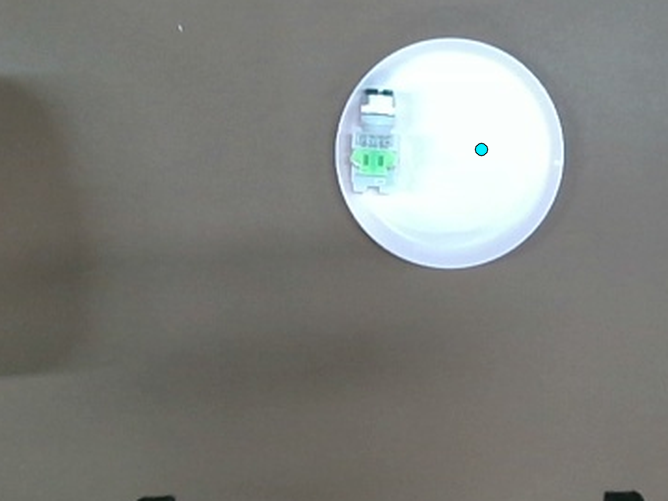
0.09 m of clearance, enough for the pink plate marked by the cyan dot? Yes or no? no
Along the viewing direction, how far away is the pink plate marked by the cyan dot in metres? 0.591 m
